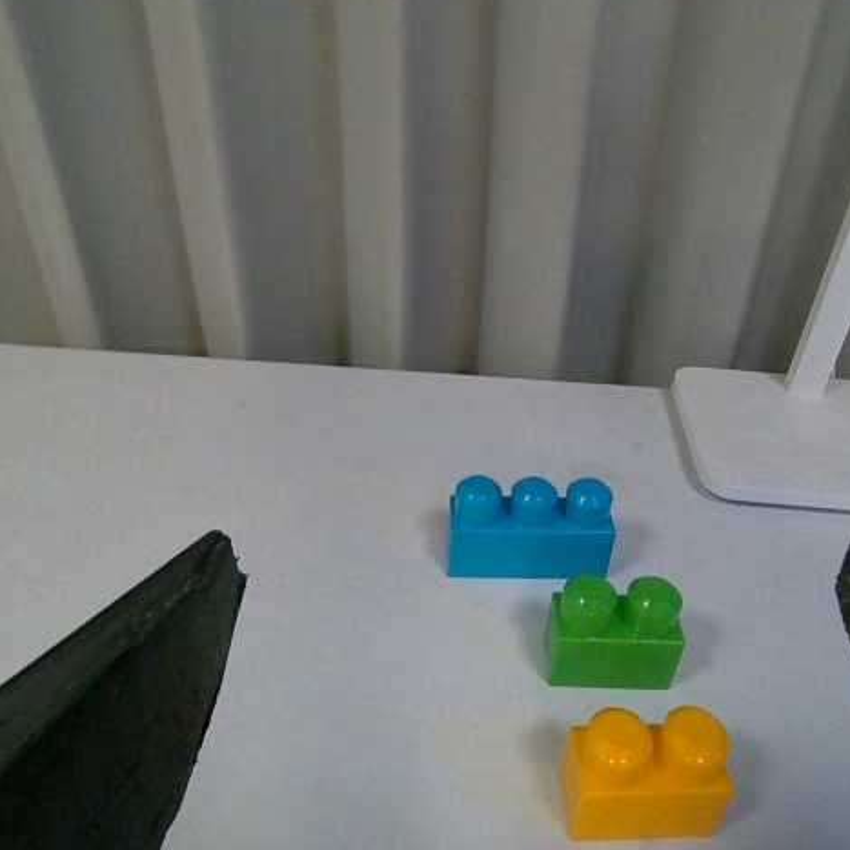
Q: How far in front of the end effector tip, along its axis, is the orange-yellow two-stud plastic brick at (636, 778) in millimetres? Answer in JSON.
A: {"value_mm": 99}
Q: How do I reposition the tool tip sideways and up or down so it's aimed at the orange-yellow two-stud plastic brick at (636, 778) in millimetres? Answer in JSON. Use signs: + is right and down.
A: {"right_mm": 59, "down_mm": 198}
Q: How far are you from the green plastic brick at (607, 639)? Measure from the fingertips. I need it in millimetres. Answer in JSON.
A: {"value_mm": 274}
